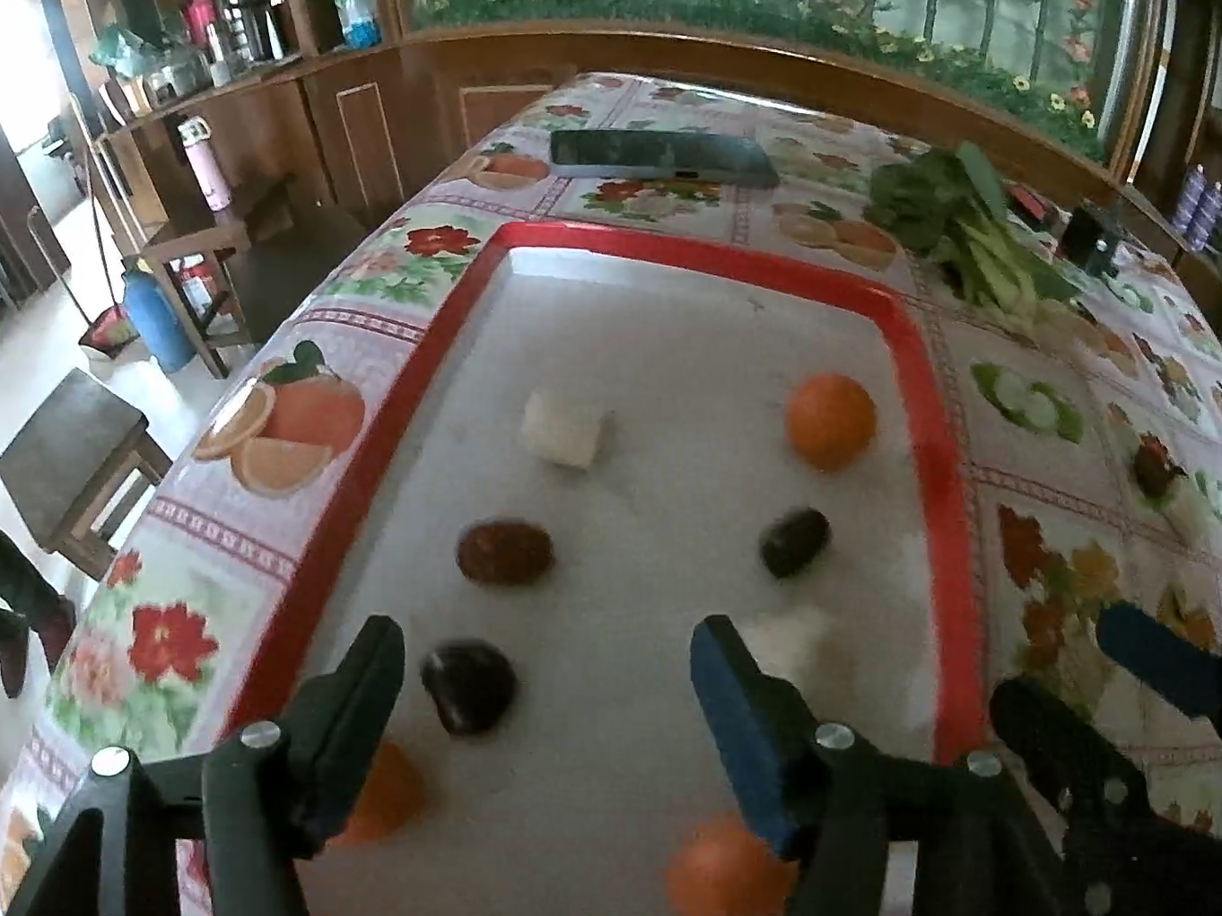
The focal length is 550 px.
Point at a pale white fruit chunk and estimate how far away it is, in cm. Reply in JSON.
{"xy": [561, 431], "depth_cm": 18.3}
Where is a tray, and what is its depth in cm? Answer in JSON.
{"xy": [520, 905], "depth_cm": 11.7}
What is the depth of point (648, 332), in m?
0.237
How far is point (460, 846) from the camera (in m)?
0.128
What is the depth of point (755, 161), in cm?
33.7
